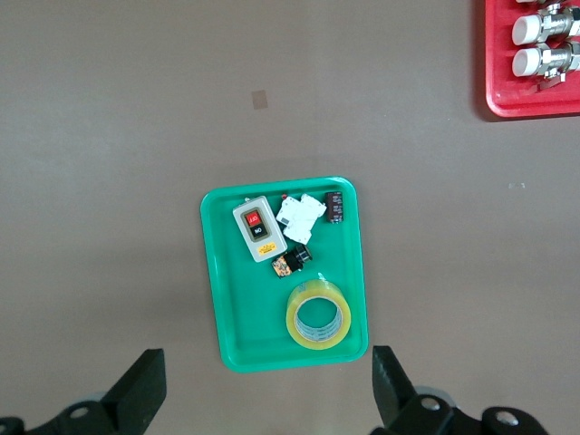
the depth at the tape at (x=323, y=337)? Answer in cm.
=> 60.9 cm
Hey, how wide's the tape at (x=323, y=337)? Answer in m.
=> 0.107 m
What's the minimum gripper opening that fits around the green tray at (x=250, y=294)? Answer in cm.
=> 26.6 cm
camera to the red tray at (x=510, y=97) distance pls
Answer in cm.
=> 59.2 cm
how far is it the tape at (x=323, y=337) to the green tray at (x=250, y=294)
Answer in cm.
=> 14.8 cm
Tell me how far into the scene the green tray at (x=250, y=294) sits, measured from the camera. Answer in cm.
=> 63.4 cm
